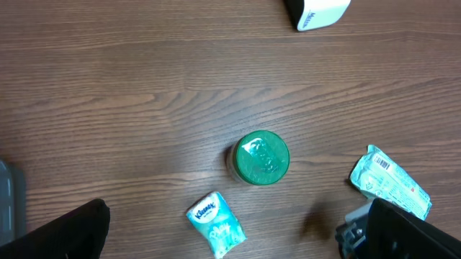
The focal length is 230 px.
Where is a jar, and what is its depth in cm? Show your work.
Position in the image: (258, 157)
Endpoints: (257, 131), (257, 185)
Apparent span = 185 - 131 = 54 px
Actual span ≈ 6.2 cm
Depth = focal length · actual span / apparent span = 230 · 6.2 / 54 = 26.4 cm
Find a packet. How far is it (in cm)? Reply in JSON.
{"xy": [382, 180], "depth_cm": 35.5}
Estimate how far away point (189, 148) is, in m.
0.347
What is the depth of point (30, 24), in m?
0.349
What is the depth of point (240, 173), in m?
0.269
